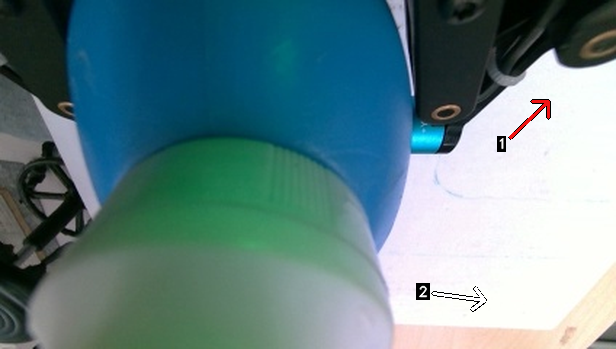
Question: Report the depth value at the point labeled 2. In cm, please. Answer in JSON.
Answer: {"answer_cm": 34.9}

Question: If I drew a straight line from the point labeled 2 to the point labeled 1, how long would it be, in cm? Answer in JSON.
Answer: {"answer_cm": 23.4}

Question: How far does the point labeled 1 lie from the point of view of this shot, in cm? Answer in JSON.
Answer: {"answer_cm": 21.9}

